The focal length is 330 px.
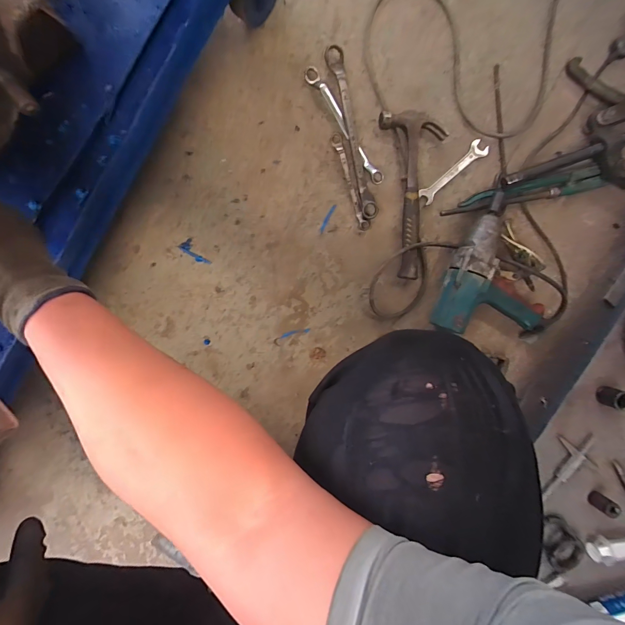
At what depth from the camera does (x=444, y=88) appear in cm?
63.2

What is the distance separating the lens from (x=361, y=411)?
221 millimetres

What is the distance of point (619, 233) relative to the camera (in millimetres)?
618

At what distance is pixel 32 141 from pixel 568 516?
1.055m

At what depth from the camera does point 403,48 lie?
0.630 meters

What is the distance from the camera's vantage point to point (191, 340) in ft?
2.157

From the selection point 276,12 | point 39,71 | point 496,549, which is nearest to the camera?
point 496,549

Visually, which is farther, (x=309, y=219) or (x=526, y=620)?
(x=309, y=219)

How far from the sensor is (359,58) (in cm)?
63.1

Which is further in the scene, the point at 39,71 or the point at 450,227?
the point at 450,227

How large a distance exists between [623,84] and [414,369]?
848 millimetres

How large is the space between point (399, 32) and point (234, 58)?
32.0 centimetres

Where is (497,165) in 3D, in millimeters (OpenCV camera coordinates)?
(380, -302, 670)

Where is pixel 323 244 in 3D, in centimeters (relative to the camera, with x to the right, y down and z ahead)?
(2.2, -13.6, 65.4)

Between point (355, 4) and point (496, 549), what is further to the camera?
point (355, 4)

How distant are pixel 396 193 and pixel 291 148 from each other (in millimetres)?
226

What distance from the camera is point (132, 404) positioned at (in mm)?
240

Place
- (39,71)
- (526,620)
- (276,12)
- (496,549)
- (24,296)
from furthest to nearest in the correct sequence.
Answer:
(276,12) → (39,71) → (24,296) → (496,549) → (526,620)

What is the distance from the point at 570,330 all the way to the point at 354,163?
0.526 metres

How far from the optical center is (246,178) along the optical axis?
637 millimetres

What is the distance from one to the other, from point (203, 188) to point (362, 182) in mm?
312

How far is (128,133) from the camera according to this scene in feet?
1.356

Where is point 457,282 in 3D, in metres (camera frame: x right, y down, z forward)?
(0.271, -0.056, 0.609)
